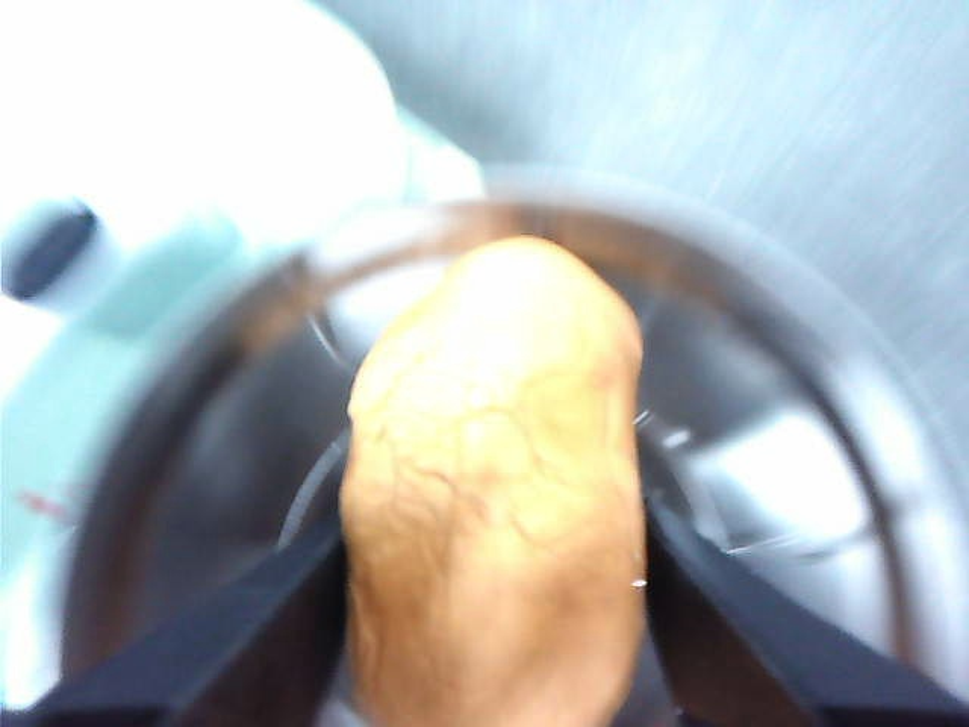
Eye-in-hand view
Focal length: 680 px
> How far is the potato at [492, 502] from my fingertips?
3.6 centimeters
